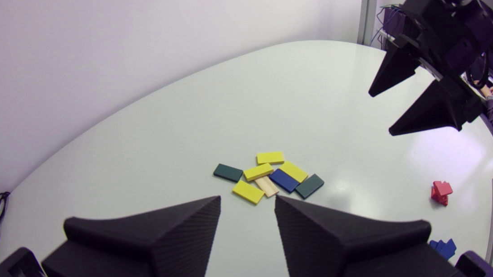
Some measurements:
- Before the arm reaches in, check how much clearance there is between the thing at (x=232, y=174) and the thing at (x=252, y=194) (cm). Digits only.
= 0.9
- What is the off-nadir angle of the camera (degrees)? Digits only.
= 47
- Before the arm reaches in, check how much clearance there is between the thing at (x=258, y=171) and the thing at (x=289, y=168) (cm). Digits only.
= 1.5
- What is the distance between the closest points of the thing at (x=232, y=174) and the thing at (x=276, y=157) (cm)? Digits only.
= 2.9
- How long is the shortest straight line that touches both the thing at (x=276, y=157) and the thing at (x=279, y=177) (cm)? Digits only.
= 1.6
